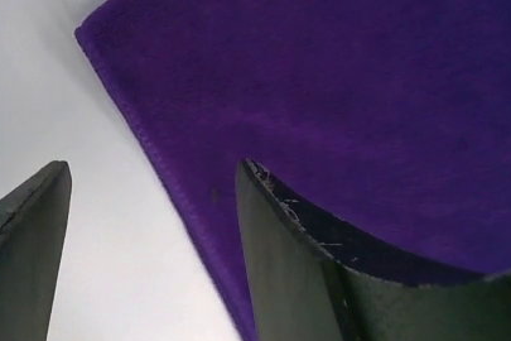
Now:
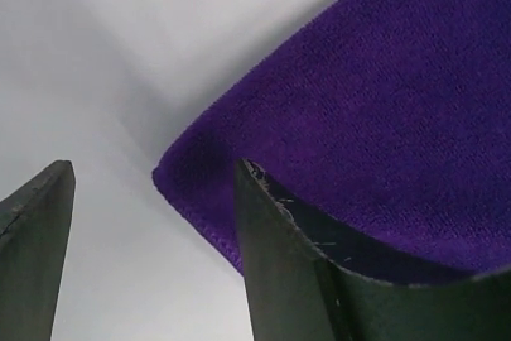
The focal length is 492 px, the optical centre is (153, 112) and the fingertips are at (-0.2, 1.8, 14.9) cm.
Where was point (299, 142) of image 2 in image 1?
[204, 26]
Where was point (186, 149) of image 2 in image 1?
[106, 19]
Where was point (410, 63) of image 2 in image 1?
out of view
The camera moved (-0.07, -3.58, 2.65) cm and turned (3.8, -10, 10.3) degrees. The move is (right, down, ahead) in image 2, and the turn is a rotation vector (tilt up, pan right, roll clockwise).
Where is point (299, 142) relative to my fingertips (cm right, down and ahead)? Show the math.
In image 1: (204, 26)
Lens distortion: small
Without the rotation = (204, 26) rotated by (-3.8, 10, -10.3) degrees = (278, 41)
Shift in y = 41 - 142 = -101 px
Pixels from centre = 41 - 112 = -71 px
Depth = (focal length * move down - pixels from centre * move ahead) / shift = (492 * (-3.58) - (-71) * 2.65) / (-101) = (-1761.36 - (-188.15)) / (-101) = -1573.21 / (-101) = 15.6 cm
Right of the camera = (x - centre x) * depth / focal length = (299 - 153) * 15.6 / 492 = 4.6 cm
Down from the camera = (y - centre y) * depth / focal length = (142 - 112) * 15.6 / 492 = 1.0 cm
From the fingertips = (right, down, depth) - fingertips = (4.6, 1.0, 15.6) - (-0.2, 1.8, 14.9) = (4.8, -0.8, 0.7) cm
Between the fingers? maybe
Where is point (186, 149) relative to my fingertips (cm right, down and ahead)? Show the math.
In image 1: (106, 19)
Lens distortion: small
Without the rotation = (106, 19) rotated by (-3.8, 10, -10.3) degrees = (179, 55)
Shift in y = 55 - 149 = -94 px
Pixels from centre = 55 - 112 = -57 px
Depth = (focal length * move down - pixels from centre * move ahead) / shift = (492 * (-3.58) - (-57) * 2.65) / (-94) = (-1761.36 - (-151.05)) / (-94) = -1610.31 / (-94) = 17.1 cm
Right of the camera = (x - centre x) * depth / focal length = (186 - 153) * 17.1 / 492 = 1.1 cm
Down from the camera = (y - centre y) * depth / focal length = (149 - 112) * 17.1 / 492 = 1.3 cm
From the fingertips = (right, down, depth) - fingertips = (1.1, 1.3, 17.1) - (-0.2, 1.8, 14.9) = (1.3, -0.5, 2.2) cm
Between the fingers? no
